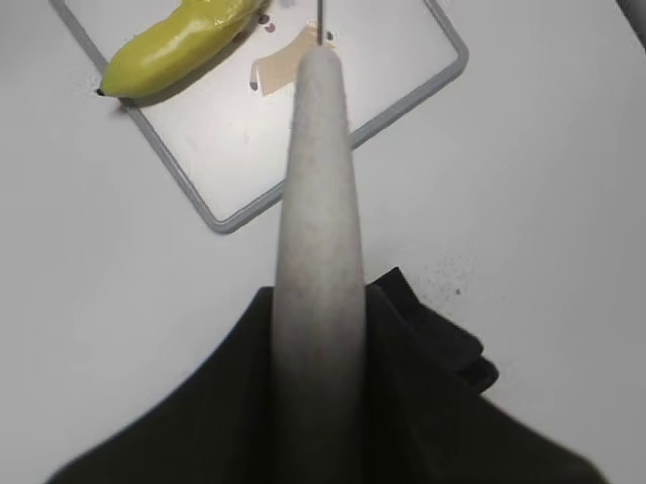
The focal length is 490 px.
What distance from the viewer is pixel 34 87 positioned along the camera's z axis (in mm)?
345

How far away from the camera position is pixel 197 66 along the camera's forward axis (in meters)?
0.33

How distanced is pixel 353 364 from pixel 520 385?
318mm

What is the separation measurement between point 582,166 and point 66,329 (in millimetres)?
384

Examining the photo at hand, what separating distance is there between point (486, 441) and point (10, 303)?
0.37 metres

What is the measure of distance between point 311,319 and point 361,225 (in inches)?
10.51

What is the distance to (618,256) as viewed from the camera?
36.3cm

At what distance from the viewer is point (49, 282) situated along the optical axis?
34.7cm

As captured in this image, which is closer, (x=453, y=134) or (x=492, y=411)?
(x=492, y=411)

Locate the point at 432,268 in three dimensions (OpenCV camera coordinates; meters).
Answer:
(0.078, 0.033, 0.358)

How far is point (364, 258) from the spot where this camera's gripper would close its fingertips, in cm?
23.6

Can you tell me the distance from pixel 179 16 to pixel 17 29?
0.12m

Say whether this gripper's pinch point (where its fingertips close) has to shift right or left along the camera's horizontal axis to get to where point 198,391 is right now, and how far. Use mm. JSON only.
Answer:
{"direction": "left", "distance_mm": 18}

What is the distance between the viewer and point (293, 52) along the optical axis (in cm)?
34.5

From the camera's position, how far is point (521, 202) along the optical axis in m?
0.36

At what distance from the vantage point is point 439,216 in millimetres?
357

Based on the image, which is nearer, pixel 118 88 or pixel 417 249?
pixel 118 88

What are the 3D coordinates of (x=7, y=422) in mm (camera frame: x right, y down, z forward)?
(-221, 139, 346)

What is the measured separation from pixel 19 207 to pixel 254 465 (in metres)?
0.34

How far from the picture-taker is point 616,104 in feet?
1.18

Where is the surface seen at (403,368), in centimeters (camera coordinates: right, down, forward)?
(1.3, 2.4, 8.2)

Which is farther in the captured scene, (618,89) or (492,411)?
(618,89)

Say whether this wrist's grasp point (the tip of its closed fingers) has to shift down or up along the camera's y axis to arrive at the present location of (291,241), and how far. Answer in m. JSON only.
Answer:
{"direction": "up", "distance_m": 0.022}

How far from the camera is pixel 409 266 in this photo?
14.06 inches

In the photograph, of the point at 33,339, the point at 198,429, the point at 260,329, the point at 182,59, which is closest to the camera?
the point at 198,429

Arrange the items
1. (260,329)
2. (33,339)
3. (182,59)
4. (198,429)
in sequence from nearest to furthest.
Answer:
(198,429)
(260,329)
(182,59)
(33,339)

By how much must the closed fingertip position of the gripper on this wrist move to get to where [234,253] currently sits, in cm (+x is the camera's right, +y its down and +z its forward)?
(-6.3, -0.4, 23.1)
